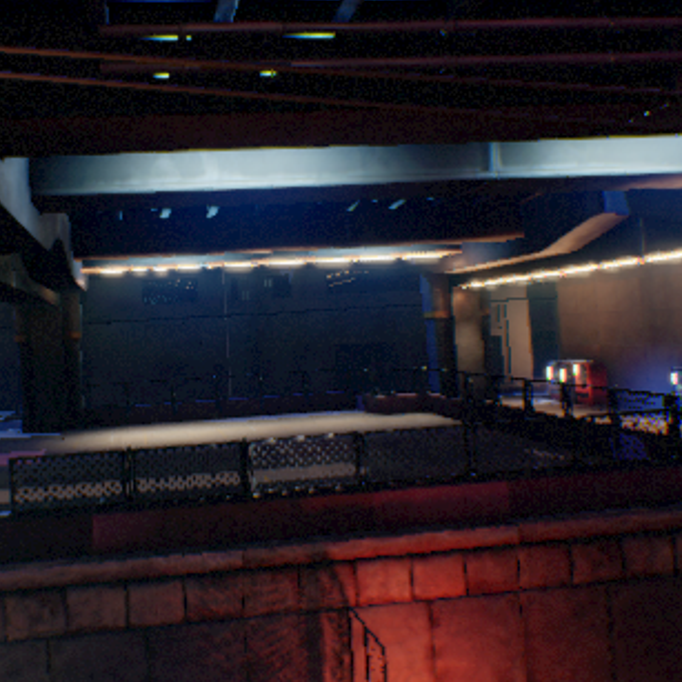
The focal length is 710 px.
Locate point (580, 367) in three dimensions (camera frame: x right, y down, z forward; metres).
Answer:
(11.08, 1.14, 37.44)

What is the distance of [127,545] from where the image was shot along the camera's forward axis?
14.5m

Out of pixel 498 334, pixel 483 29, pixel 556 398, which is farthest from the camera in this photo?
pixel 498 334

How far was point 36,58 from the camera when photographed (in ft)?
30.0

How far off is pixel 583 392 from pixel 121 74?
32.1 meters

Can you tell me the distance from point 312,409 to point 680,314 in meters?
17.0

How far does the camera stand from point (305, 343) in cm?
4909

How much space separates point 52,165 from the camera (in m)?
14.2

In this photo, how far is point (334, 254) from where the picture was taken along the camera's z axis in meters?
33.3

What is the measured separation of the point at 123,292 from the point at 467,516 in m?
34.2

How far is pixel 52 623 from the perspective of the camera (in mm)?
13832

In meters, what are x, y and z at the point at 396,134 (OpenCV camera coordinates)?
(0.84, -3.49, 12.15)

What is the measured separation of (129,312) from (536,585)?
34.7 metres

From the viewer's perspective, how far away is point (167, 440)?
29686mm

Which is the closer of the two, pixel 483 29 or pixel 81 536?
pixel 483 29

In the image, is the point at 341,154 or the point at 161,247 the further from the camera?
the point at 161,247

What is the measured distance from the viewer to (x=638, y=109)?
12254mm

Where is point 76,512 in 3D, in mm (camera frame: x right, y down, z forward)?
(-5563, 3579, 14310)

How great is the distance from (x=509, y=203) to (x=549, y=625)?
17420 mm

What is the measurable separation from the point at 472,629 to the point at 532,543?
2.27 metres

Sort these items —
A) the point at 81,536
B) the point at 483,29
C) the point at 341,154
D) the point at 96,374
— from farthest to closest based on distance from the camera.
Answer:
the point at 96,374
the point at 341,154
the point at 81,536
the point at 483,29

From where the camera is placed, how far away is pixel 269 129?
11.0 m
